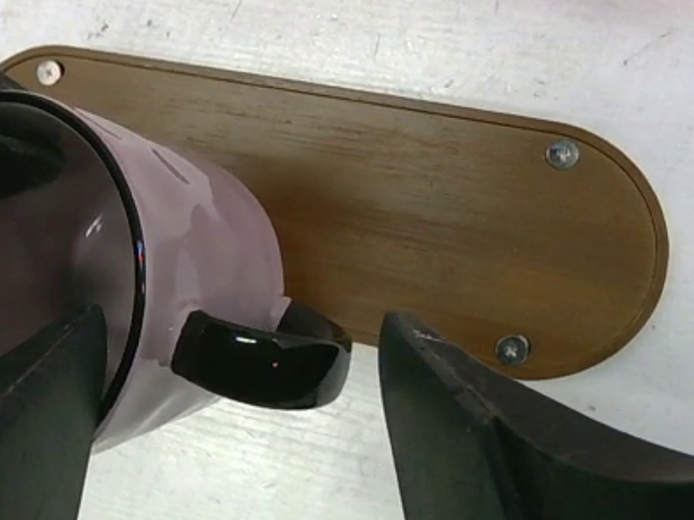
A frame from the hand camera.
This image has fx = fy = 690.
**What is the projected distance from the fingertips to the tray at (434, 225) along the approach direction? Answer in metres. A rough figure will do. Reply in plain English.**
Counting only the direction the gripper points, the tray at (434, 225) is ahead of the jaw tips by 0.10 metres.

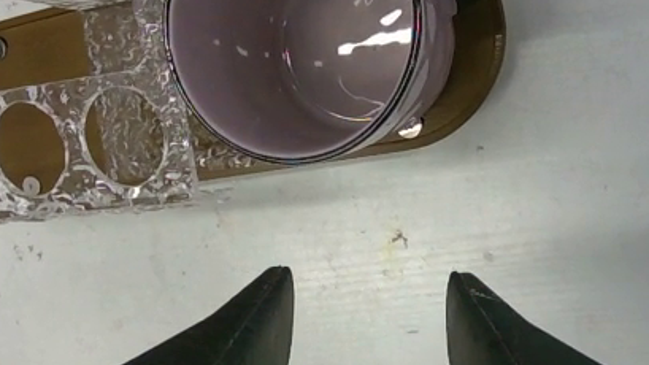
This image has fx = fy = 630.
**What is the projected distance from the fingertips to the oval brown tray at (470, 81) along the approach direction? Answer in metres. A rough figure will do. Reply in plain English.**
Counting only the direction the gripper points, the oval brown tray at (470, 81) is ahead of the jaw tips by 0.13 metres.

